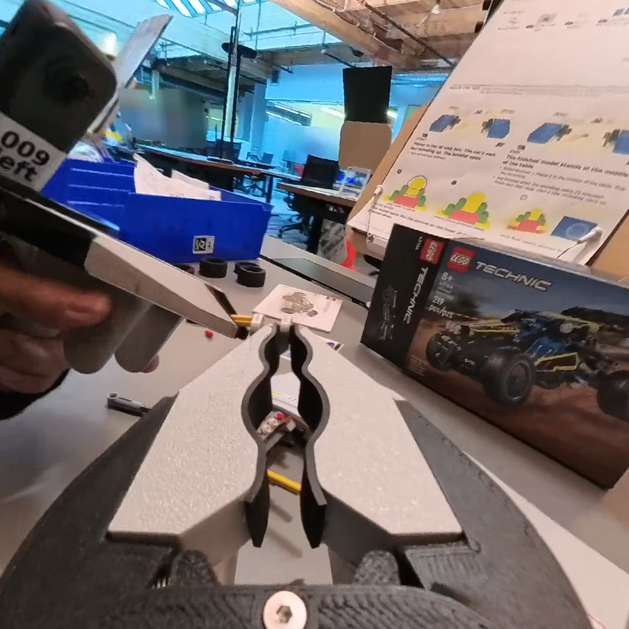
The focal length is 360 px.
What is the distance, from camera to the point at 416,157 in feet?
1.80

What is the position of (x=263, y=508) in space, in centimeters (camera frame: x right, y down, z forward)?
(-1.1, 4.3, 7.5)

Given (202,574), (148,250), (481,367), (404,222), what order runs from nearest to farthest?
(202,574)
(481,367)
(404,222)
(148,250)

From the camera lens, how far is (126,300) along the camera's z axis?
149 millimetres

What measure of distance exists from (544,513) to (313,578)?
170mm

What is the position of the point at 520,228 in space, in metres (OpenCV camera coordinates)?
(0.224, -0.088, 0.439)

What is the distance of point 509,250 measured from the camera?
1.098 ft

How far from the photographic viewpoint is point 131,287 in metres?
0.14

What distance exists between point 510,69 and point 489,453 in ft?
1.59

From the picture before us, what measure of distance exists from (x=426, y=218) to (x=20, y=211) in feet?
1.49

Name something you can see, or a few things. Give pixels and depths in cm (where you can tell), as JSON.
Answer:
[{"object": "dark grey beam", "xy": [127, 402], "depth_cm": 24.3}, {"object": "red pin", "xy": [209, 334]}, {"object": "axle", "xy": [243, 318], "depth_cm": 15.3}, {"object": "connector", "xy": [285, 325]}]

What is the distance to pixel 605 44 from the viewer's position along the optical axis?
47.4cm

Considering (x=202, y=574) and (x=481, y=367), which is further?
(x=481, y=367)

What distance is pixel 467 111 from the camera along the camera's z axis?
1.753 feet

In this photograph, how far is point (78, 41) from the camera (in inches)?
7.13

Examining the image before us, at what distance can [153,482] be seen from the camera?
66 millimetres

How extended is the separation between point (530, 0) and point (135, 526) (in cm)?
73.4

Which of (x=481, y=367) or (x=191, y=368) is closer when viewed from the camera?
(x=191, y=368)
